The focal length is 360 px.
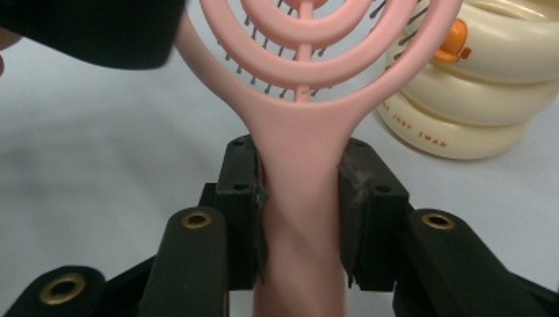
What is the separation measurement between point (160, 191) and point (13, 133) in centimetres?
12.1

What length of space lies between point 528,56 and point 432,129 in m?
0.064

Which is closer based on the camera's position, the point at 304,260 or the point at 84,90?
the point at 304,260

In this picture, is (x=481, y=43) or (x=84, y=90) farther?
(x=84, y=90)

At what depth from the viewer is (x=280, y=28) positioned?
2.77 inches

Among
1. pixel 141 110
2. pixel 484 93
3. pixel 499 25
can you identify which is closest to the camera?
pixel 499 25

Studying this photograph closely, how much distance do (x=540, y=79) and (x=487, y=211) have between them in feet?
0.265

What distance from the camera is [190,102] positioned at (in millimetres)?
266

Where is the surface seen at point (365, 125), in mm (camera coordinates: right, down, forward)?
(62, -24, 261)

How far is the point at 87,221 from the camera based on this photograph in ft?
0.658

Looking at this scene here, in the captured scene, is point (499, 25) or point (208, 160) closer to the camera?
point (499, 25)

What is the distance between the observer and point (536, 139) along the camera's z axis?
261 mm

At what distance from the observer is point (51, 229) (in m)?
0.196

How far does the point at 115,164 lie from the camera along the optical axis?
0.227m

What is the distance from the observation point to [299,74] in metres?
0.071

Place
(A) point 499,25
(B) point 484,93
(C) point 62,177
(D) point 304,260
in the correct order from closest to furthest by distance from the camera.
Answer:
1. (D) point 304,260
2. (A) point 499,25
3. (B) point 484,93
4. (C) point 62,177

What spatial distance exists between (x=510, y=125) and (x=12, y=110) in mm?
339

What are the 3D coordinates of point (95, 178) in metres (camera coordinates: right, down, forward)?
(-0.116, 0.013, 0.219)

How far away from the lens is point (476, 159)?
0.246 m

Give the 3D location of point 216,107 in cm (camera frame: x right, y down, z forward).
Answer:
(-4.7, -3.9, 26.4)

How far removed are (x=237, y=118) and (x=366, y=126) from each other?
9.4 cm

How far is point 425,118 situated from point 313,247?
175 mm

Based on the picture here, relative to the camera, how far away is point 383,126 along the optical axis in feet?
0.856
